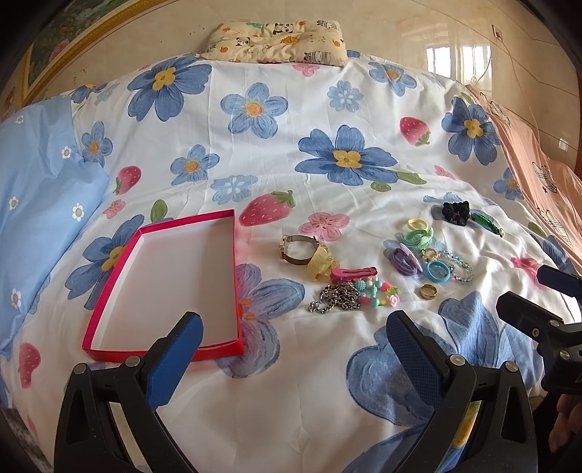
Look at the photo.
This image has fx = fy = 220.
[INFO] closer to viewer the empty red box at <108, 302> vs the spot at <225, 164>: empty red box at <108, 302>
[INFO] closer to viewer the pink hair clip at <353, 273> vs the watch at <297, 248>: pink hair clip
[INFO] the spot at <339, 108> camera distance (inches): 22.0
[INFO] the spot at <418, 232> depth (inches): 12.3
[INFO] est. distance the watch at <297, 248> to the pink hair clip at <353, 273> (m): 0.097
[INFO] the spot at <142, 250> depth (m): 0.358
